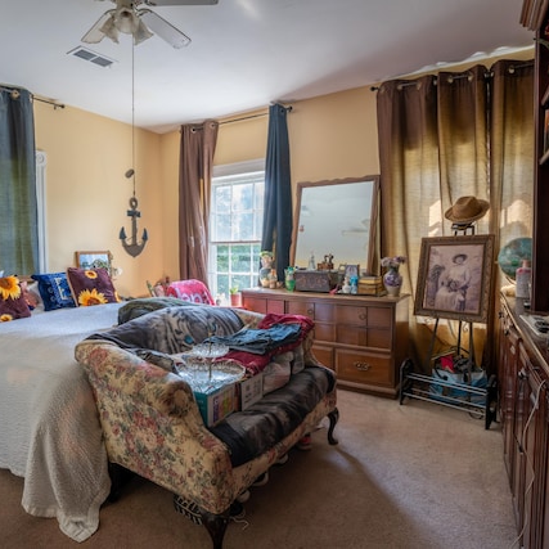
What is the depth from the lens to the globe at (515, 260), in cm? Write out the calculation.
Opposite edges: (515, 237), (514, 279)
True size across the line of sight ≈ 26.0 cm
Size in pixels = √((515 − 514)² + (279 − 237)²) = 42 px
Focal length ≈ 400 px
Depth = focal length × true size ÷ size in pixels = 400 × 26.0 ÷ 42 = 247.6 cm
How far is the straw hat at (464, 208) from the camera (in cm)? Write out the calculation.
Opposite edges: (445, 210), (488, 209)
True size across the line of sight ≈ 32.1 cm
Size in pixels = √((488 − 445)² + (210 − 209)²) = 43 px
Depth = focal length × true size ÷ size in pixels = 400 × 32.1 ÷ 43 = 298.6 cm
